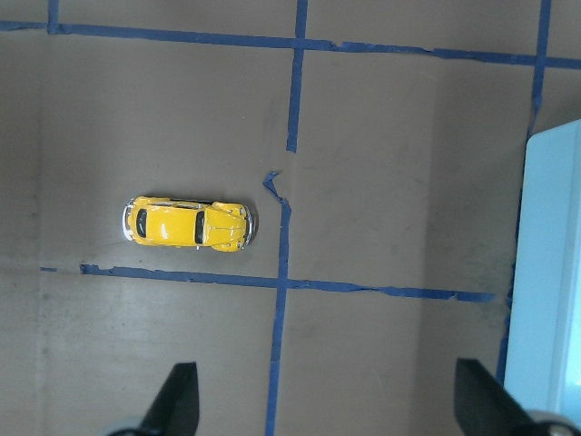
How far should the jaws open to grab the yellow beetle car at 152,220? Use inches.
Something like 1.8 inches.
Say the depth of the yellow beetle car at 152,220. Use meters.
Maybe 0.389 meters.
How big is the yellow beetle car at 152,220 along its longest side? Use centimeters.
Maybe 13.7 centimeters.
